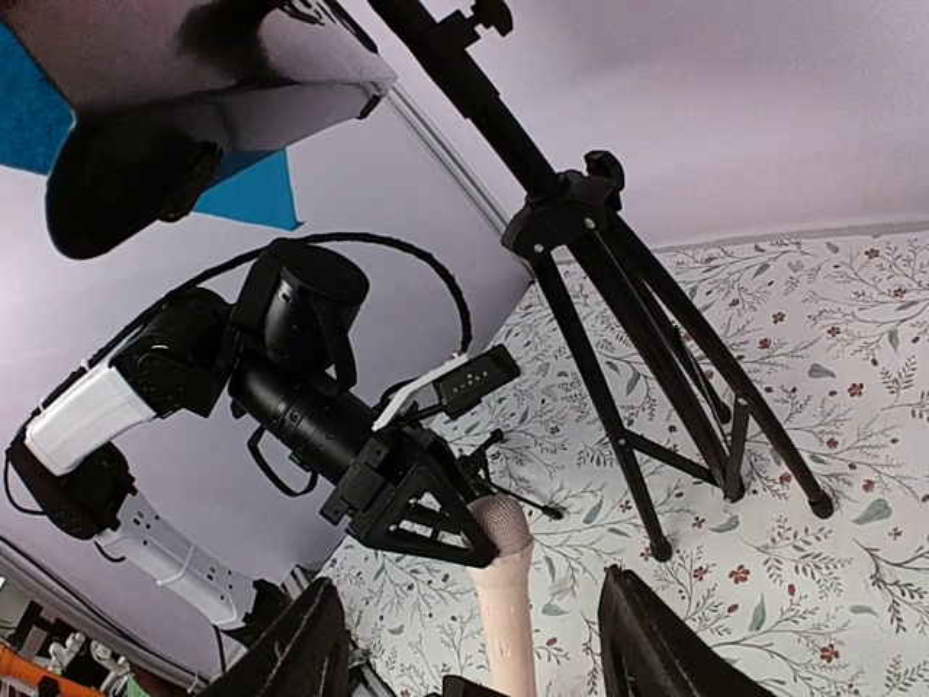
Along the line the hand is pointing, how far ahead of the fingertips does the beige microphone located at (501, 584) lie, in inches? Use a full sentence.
The approach-axis offset between the TCP and the beige microphone located at (501, 584) is 5.5 in.
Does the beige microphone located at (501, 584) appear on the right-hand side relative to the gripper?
Yes.
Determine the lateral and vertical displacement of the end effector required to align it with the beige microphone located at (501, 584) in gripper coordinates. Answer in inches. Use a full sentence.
It's 0.8 in right and 7.0 in down in the gripper's frame.
